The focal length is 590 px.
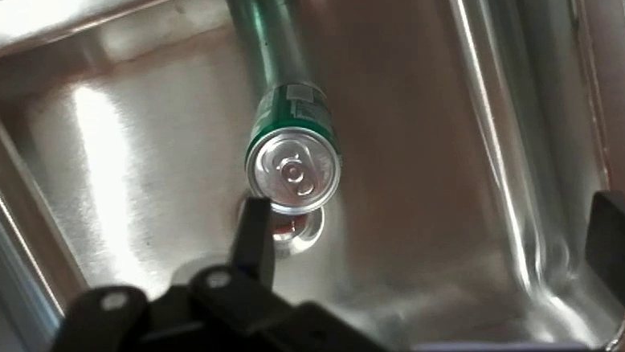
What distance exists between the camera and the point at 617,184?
1.096ft

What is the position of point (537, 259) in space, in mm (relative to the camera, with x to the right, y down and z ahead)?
(168, 62, 441)

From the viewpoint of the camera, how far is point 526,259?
0.448 meters

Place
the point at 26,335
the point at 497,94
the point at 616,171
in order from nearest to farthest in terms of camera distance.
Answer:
1. the point at 616,171
2. the point at 497,94
3. the point at 26,335

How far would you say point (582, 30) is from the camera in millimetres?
305

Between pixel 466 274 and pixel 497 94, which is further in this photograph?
pixel 466 274

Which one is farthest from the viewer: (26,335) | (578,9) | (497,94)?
(26,335)

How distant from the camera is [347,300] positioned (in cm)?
47.4

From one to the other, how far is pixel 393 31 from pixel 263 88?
0.098m

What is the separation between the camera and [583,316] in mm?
409

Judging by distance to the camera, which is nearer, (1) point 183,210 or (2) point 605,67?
(2) point 605,67

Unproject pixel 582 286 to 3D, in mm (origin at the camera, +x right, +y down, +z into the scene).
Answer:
(185, 76, 406)

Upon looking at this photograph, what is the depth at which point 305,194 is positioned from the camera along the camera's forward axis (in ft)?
1.110

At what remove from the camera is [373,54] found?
0.402 meters

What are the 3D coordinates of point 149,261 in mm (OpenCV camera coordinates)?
(-126, 66, 457)

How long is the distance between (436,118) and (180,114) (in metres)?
0.182

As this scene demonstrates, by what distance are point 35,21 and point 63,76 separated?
12.2cm

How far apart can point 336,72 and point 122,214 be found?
19.1cm

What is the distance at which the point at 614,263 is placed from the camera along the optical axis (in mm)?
147

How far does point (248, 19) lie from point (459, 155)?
178mm

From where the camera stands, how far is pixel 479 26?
0.385 metres

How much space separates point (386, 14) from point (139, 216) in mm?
233

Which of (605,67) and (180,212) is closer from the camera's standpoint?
(605,67)
